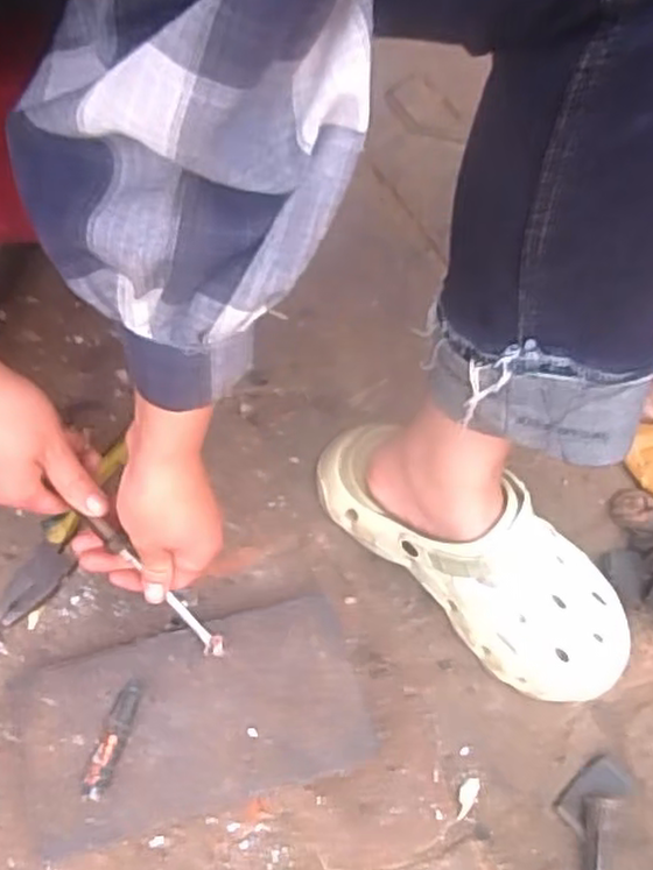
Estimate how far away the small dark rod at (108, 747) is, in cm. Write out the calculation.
Endpoints: (136, 680), (88, 800)
Real size ≈ 8.0 cm
Size in the image = √((136 − 88)² + (800 − 680)²) = 129 px
Focal length ≈ 810 px
Distance = focal length × real size / size in the image = 810 × 8.0 / 129 = 50.2 cm
